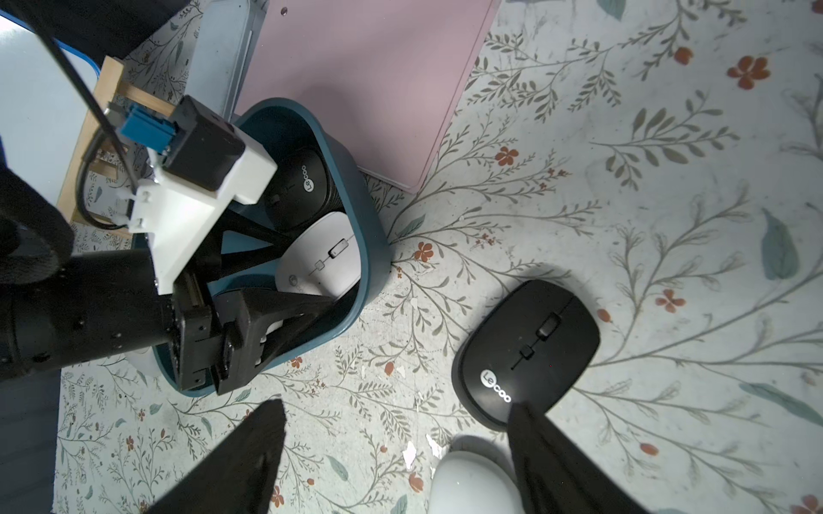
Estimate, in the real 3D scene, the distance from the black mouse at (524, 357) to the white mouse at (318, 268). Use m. Around 0.151 meters, point to point.
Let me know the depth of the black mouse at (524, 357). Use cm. About 17.1 centimeters from the camera.
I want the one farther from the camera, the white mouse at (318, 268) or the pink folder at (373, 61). That would be the pink folder.
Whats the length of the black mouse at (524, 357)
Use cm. 9.4 centimeters or so.
